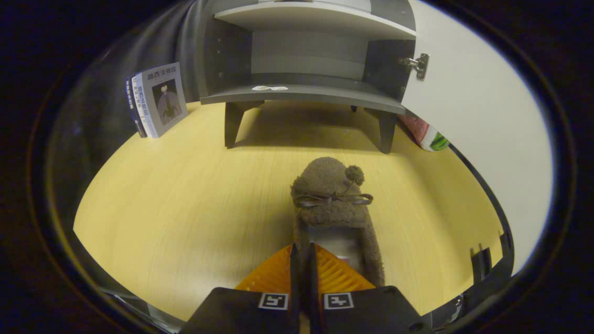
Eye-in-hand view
- How far away does pixel (212,70) sit from the point where this was shot (cm)? No need to be exact.
- 20 centimetres
- Give the pixel coordinates of the shoe cabinet.
- (306,55)
- In the actual world, the yellow wooden counter located at (176,206) is how far from pixel (172,111) (cm)? No need to be exact.
- 36 centimetres
